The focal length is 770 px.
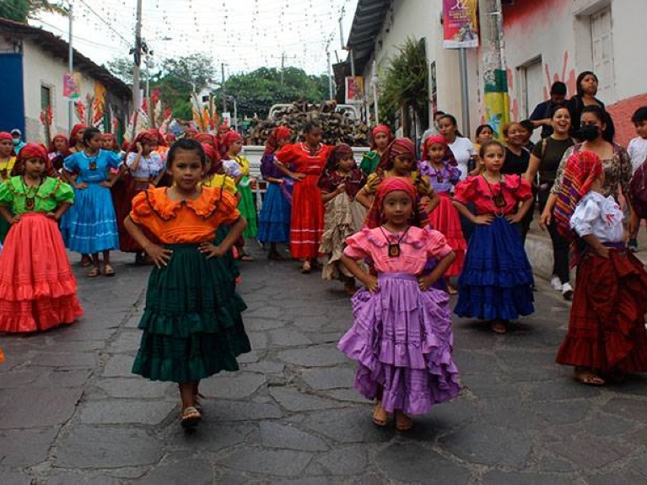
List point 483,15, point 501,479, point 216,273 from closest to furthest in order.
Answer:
point 501,479, point 216,273, point 483,15

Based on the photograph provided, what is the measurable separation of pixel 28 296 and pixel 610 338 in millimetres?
4976

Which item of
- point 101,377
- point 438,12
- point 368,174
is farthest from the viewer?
point 438,12

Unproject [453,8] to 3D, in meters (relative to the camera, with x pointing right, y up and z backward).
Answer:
(2.13, 3.85, -12.77)

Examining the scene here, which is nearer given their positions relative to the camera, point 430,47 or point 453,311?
point 453,311

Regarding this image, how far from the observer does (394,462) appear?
13.1 ft

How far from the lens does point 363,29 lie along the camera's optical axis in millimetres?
29755

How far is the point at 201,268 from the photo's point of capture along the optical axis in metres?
4.49

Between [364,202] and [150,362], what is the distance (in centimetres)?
299

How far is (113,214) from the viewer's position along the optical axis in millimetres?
10389

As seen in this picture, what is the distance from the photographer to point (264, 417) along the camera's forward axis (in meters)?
4.72

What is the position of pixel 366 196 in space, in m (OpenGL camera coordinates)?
(0.39, 0.42, -6.98)

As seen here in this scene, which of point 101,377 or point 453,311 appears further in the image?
point 453,311

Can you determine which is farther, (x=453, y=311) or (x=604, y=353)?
(x=453, y=311)

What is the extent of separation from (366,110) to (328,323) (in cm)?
2531

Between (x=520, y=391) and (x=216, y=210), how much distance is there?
2341 millimetres

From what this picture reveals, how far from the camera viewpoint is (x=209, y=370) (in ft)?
14.6

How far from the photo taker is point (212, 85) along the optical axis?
6976 cm

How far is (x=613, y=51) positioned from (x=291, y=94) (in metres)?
56.8

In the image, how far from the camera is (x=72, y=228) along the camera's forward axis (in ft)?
33.9

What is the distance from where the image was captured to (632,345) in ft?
16.9

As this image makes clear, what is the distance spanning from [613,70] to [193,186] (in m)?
8.44

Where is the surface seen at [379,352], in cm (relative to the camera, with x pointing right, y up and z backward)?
(31, -61, -435)
